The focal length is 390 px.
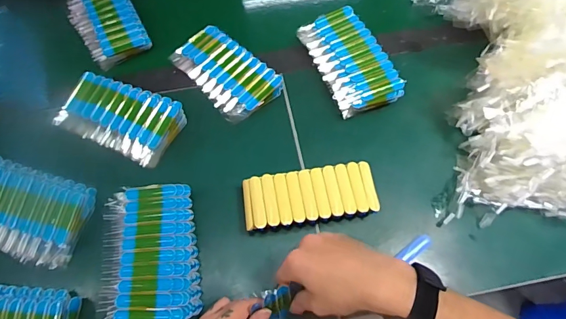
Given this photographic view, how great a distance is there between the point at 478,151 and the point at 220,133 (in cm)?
34.2

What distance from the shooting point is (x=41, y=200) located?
46.4 cm

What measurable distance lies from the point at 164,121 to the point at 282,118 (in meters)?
0.160

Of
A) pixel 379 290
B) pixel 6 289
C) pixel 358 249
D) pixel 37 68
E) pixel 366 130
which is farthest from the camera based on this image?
pixel 37 68

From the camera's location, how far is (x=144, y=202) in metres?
0.479

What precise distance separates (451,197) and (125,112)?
1.448ft

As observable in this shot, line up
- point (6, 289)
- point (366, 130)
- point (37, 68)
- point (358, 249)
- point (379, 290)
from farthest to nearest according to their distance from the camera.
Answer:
point (37, 68) > point (366, 130) > point (6, 289) > point (358, 249) > point (379, 290)

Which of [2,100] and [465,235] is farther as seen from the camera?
[2,100]

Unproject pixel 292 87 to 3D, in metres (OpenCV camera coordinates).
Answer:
(0.014, -0.107, 0.582)

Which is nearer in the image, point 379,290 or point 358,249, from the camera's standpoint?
point 379,290

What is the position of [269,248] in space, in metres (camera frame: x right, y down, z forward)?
(-0.017, 0.109, 0.487)

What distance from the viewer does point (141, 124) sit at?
0.505 metres

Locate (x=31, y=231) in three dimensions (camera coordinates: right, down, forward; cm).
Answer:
(-29.8, 8.5, 45.9)

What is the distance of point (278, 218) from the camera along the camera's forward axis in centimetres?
46.6

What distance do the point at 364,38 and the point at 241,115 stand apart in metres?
0.207

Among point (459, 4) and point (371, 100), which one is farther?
point (459, 4)

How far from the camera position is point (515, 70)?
47.5 centimetres

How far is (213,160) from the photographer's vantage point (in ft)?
1.730

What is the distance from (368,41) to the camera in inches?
21.85

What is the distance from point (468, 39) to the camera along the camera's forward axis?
59.9cm

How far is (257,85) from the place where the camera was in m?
0.537

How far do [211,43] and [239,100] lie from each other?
108 millimetres

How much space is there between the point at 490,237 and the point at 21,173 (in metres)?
0.590
